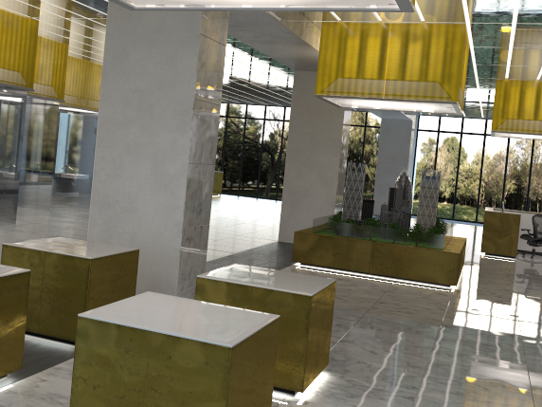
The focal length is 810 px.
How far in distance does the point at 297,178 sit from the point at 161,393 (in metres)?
20.2

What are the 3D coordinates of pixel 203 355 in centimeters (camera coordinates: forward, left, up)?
(619, 52, -114)

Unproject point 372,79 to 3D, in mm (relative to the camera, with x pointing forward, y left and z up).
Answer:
(19758, -2258, 2881)

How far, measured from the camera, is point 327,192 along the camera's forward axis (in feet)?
85.5

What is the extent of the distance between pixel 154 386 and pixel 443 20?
14.5m

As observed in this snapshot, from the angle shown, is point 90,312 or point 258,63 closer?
point 90,312

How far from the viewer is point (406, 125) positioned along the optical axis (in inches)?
1877

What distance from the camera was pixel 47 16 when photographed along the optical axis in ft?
69.9

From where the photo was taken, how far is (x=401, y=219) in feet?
71.8

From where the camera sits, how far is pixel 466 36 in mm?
20465

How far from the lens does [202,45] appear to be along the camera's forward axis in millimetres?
12582

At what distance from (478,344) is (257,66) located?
61.2 ft

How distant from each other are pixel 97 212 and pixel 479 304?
8.84 m

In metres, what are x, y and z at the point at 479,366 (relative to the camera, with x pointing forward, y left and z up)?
(12.21, -2.70, -2.19)

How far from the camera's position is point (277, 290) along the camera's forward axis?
30.0 feet

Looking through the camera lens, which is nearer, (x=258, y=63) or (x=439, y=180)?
(x=439, y=180)

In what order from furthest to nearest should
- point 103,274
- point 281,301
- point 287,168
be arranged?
point 287,168
point 103,274
point 281,301

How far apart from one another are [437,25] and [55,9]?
29.7 feet

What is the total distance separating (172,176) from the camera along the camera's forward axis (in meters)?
12.6

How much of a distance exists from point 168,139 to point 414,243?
30.4 ft

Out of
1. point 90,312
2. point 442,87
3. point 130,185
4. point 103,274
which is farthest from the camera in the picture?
point 442,87

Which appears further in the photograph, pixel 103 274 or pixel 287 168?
pixel 287 168

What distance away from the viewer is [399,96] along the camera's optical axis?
19.6 metres
